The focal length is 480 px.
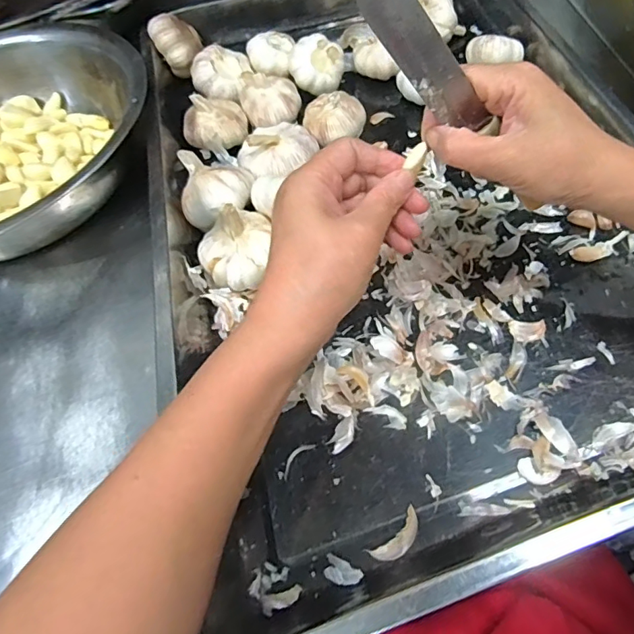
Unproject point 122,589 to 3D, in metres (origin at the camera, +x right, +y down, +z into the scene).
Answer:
(-0.072, 0.103, 0.221)

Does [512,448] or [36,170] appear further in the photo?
[36,170]

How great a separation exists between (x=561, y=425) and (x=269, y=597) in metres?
0.196

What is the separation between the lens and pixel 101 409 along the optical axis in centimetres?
38.3

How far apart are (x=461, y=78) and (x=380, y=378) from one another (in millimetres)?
201

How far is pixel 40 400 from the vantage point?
39.7cm

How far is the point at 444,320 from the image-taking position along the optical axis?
34.6 centimetres

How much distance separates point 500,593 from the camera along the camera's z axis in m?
0.559

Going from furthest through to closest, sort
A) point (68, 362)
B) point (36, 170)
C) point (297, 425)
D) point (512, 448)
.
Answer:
point (36, 170)
point (68, 362)
point (297, 425)
point (512, 448)

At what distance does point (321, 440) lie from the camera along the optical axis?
331 mm

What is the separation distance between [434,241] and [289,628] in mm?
263

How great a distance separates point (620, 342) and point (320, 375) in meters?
0.211

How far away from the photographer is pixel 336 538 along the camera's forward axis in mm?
305

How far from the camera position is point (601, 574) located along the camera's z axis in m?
0.551

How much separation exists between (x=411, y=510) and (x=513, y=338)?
5.21 inches

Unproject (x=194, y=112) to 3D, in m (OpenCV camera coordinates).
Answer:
(-0.110, -0.193, 0.448)

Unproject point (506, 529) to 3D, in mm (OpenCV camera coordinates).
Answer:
(113, 122, 284)

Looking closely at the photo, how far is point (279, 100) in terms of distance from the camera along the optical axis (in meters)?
0.445

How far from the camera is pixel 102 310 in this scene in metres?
0.422

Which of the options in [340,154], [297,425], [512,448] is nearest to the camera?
[340,154]

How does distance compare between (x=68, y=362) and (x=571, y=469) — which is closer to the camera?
(x=571, y=469)

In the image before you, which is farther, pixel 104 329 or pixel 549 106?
pixel 104 329

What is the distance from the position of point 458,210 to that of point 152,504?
293 millimetres
